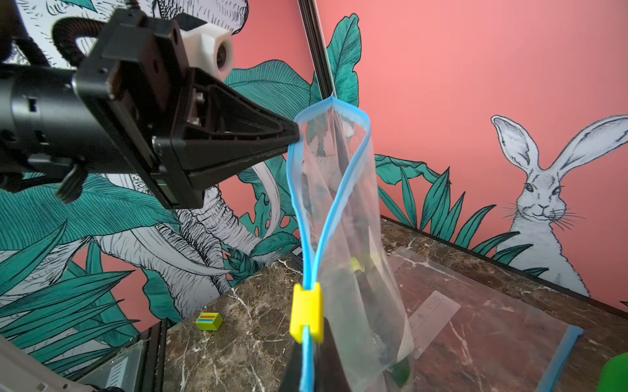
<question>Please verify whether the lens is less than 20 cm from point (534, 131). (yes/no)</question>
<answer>No.</answer>
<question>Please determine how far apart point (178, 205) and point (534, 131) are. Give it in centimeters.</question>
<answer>52.2 cm.</answer>
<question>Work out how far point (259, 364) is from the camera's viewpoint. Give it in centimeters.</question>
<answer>44.4 cm.</answer>
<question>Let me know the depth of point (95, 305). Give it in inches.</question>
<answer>22.1 in.</answer>
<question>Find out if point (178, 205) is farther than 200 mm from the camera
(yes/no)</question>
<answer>No.</answer>
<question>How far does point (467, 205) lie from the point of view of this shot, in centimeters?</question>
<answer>51.3 cm.</answer>
